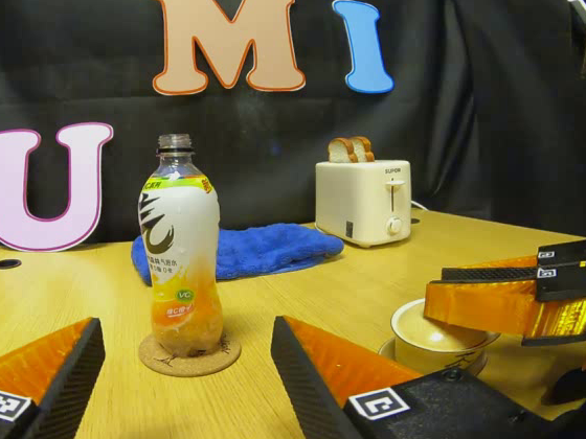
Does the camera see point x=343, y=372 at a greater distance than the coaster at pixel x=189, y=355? No
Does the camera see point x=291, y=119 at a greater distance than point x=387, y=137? No
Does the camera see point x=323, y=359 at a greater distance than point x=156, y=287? No
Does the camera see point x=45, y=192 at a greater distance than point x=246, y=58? No
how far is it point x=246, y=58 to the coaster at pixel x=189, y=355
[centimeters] Around 59.5 cm.
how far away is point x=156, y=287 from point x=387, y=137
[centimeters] The distance is about 71.1 cm.
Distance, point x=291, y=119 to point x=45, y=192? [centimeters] ~50.9 cm
